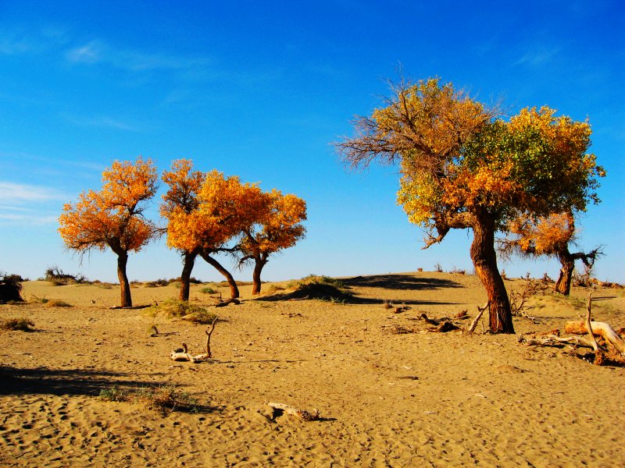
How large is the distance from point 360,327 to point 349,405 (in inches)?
441

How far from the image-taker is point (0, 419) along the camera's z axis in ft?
23.3

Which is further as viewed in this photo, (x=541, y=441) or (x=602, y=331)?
(x=602, y=331)

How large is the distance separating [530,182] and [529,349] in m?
5.78

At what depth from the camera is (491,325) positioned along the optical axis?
57.1 feet

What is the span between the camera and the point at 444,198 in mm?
16641

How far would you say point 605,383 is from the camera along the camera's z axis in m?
11.9

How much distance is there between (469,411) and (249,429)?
445 cm

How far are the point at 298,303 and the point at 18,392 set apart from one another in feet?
66.5

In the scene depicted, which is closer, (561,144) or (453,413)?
(453,413)

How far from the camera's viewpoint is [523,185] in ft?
53.0

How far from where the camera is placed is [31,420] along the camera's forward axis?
718 cm

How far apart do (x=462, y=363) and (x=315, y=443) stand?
7.50m

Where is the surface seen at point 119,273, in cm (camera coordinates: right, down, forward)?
(-1192, 244, 2948)

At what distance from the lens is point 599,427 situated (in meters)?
8.77

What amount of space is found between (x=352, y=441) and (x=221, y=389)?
3.52m

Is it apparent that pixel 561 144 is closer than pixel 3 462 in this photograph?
No

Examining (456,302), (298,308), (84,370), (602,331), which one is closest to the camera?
(84,370)

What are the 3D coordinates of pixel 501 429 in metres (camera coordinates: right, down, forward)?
(3.35, 3.47, 8.45)

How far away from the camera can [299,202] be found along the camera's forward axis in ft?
117

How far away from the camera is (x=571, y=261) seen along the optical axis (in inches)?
1248

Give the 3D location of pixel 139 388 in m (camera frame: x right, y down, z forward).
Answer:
(-3.41, 3.04, 9.39)

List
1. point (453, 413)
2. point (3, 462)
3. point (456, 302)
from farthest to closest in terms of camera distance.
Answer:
point (456, 302) → point (453, 413) → point (3, 462)
